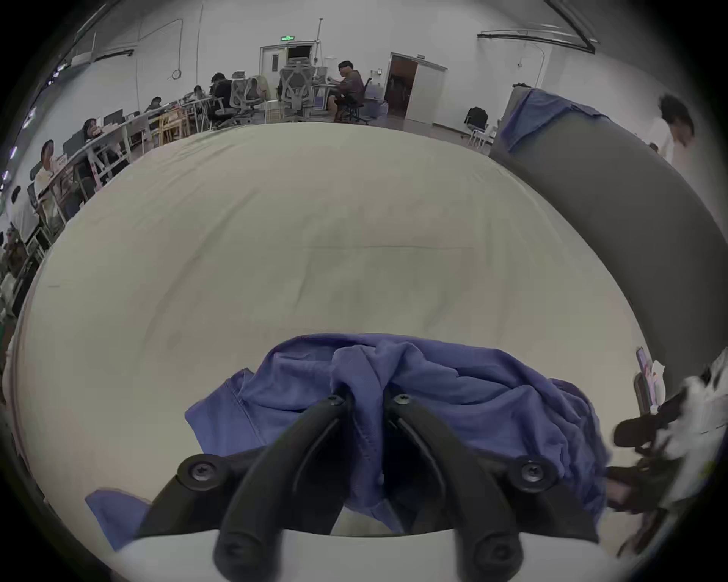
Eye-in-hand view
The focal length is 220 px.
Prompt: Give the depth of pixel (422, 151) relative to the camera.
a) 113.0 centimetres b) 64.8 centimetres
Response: b) 64.8 centimetres

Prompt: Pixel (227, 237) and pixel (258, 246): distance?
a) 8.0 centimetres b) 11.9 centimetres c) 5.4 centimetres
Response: c) 5.4 centimetres

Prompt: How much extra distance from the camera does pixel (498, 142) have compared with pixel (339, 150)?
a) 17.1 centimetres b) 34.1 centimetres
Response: b) 34.1 centimetres

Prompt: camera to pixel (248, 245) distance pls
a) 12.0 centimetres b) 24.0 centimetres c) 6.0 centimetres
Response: b) 24.0 centimetres

